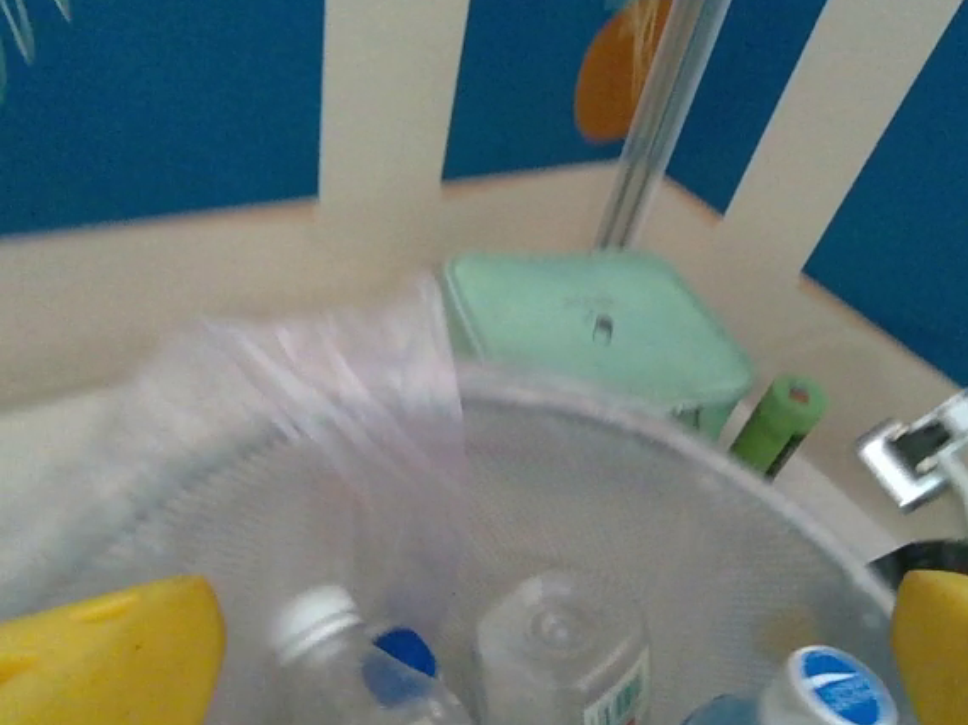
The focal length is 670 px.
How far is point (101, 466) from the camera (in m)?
0.169
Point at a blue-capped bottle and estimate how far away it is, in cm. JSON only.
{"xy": [832, 698], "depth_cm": 18.4}
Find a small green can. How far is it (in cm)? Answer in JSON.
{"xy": [776, 425], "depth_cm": 57.2}
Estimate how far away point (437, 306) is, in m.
0.226
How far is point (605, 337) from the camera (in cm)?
60.5
